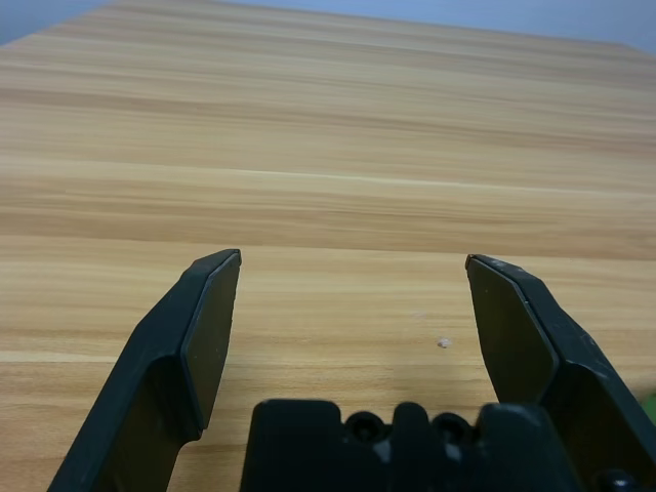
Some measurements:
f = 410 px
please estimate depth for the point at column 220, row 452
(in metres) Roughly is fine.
0.14 metres

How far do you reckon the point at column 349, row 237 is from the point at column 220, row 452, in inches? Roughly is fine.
5 inches

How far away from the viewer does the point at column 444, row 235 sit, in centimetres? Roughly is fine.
25 centimetres

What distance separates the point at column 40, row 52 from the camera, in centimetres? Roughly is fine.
48 centimetres

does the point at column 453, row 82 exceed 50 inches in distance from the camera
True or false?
false

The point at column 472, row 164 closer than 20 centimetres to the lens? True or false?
false

